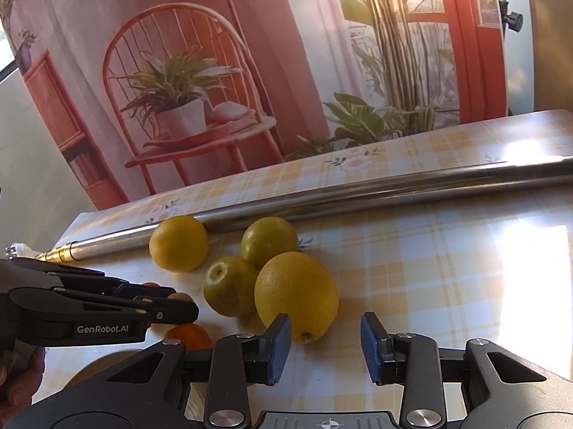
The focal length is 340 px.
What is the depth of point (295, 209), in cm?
31.3
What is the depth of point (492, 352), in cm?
8.1
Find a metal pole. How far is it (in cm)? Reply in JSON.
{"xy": [471, 180], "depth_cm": 27.3}
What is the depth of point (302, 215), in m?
0.314
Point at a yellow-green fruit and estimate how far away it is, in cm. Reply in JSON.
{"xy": [295, 285], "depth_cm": 20.1}
